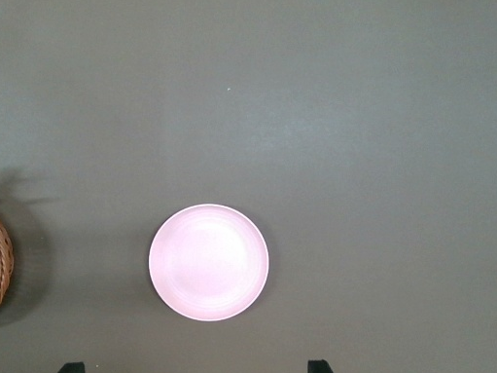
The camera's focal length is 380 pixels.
the pink plate - width = 19.6 cm.
